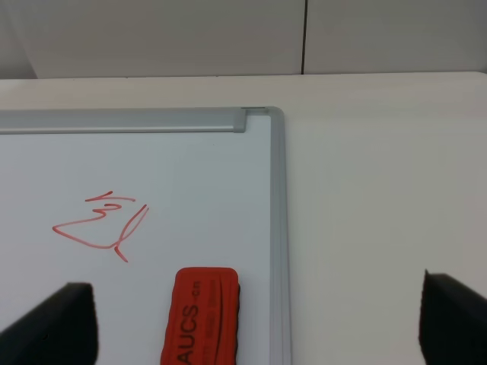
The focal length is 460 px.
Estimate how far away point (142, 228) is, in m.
0.48
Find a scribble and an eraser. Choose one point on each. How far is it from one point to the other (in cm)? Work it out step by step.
Scribble: pixel (116, 246), depth ~ 47.0 cm
Eraser: pixel (199, 315), depth ~ 38.7 cm
Offset across the image ~ 10.3 cm
Depth offset = 47.0 - 38.7 = 8.3 cm
Distance = sqrt(offset across the image**2 + depth offset**2) = sqrt(10.3**2 + 8.3**2) = 13.2 cm
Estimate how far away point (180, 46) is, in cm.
66.6
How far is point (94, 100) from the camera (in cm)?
66.3
